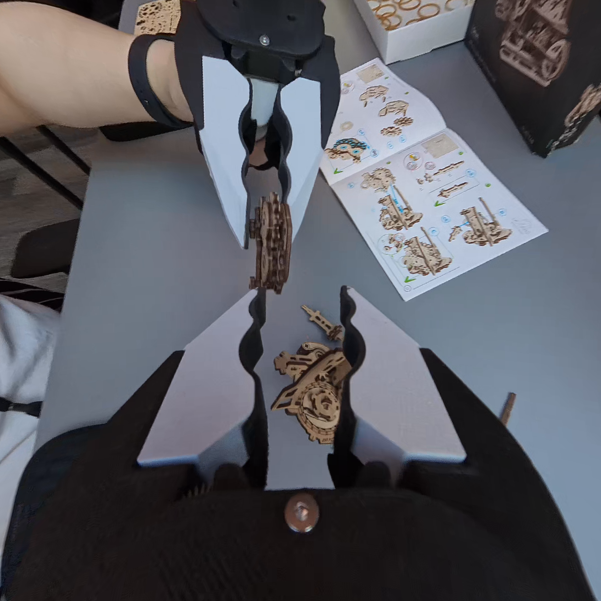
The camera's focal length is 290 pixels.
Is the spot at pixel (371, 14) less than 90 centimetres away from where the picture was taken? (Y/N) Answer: Y
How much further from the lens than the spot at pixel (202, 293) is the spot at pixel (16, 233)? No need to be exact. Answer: ~119 centimetres
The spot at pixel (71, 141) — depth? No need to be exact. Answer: ~170 centimetres
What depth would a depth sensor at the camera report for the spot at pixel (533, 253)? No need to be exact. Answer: ~25 centimetres
